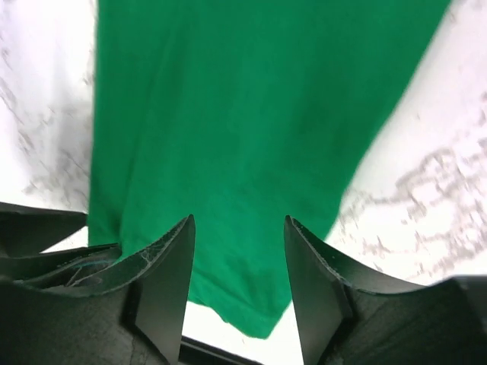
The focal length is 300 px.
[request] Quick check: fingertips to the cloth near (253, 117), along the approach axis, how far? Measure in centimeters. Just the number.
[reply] 6
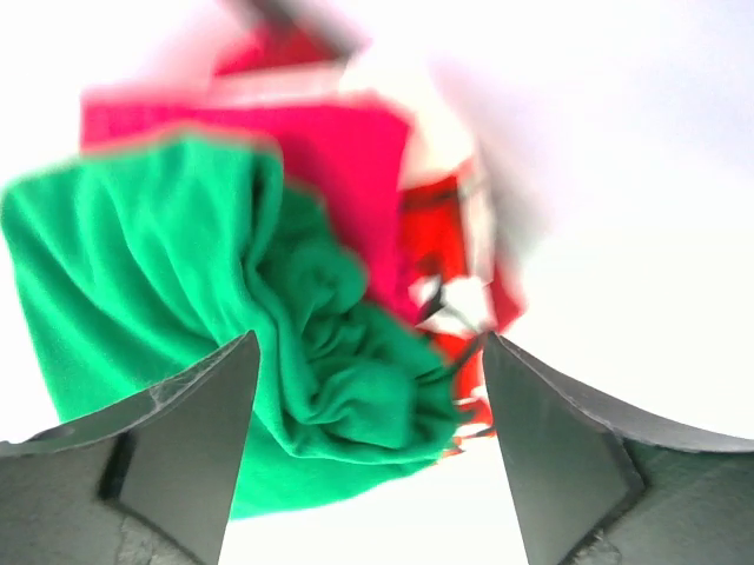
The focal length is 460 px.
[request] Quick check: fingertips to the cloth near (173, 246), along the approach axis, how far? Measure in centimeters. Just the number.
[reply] 5
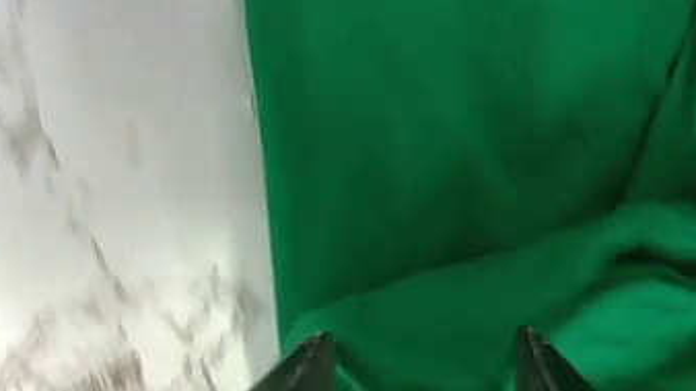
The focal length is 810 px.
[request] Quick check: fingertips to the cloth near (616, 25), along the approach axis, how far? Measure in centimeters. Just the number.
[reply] 7
